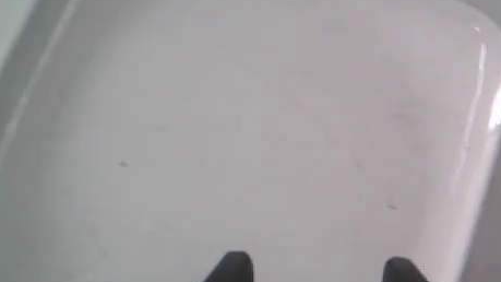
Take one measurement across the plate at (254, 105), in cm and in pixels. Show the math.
Physical size ≈ 23.9 cm
Edge pixels: (21, 112), (466, 246)
Size in pixels = sqrt((466 - 21)^2 + (246 - 112)^2) = 465 px
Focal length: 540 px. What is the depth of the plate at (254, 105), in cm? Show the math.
Distance from the camera = focal length * physical size / size in pixels = 540 * 23.9 / 465 = 27.8 cm
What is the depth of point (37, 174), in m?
0.262
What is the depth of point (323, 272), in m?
0.280
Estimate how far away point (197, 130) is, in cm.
28.0
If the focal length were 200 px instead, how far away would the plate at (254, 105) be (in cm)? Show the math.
Distance from the camera = focal length * physical size / size in pixels = 200 * 23.9 / 465 = 10.3 cm
